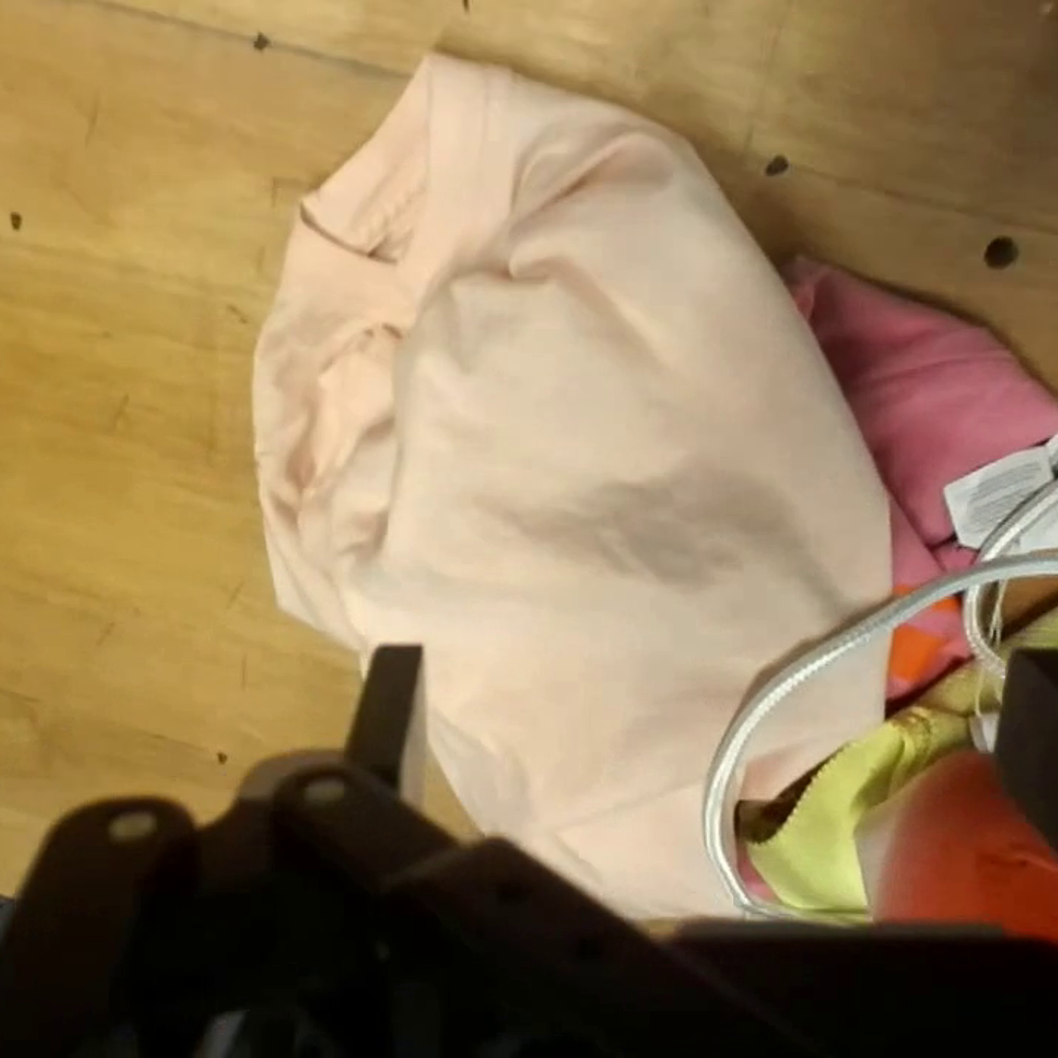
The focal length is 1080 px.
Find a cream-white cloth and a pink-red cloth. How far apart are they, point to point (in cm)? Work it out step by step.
Cream-white cloth: pixel (576, 501), depth ≈ 30.9 cm
Pink-red cloth: pixel (949, 406), depth ≈ 32.4 cm
Difference in the image plane ≈ 11.7 cm
Depth difference = 32.4 - 30.9 = 1.5 cm
Total distance = √(difference in the image plane² + depth difference²) = √(11.7² + 1.5²) = 11.8 cm
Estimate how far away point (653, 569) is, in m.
0.30
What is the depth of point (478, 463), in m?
0.31
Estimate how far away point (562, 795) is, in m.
0.34
